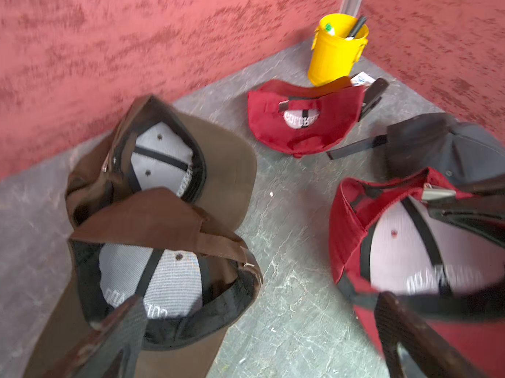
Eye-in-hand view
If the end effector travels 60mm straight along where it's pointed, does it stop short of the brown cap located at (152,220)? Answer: yes
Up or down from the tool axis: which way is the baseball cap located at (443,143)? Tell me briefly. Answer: You'd move down.
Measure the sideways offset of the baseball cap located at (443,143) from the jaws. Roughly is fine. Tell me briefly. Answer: Maybe 271mm right.
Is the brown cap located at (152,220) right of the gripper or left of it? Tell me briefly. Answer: Left, as far as I can tell.
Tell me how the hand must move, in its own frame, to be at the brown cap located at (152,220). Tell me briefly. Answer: The gripper should go 99mm left, 56mm down and 119mm forward.
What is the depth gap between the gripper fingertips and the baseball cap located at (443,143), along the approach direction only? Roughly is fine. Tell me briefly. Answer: Something like 276mm.
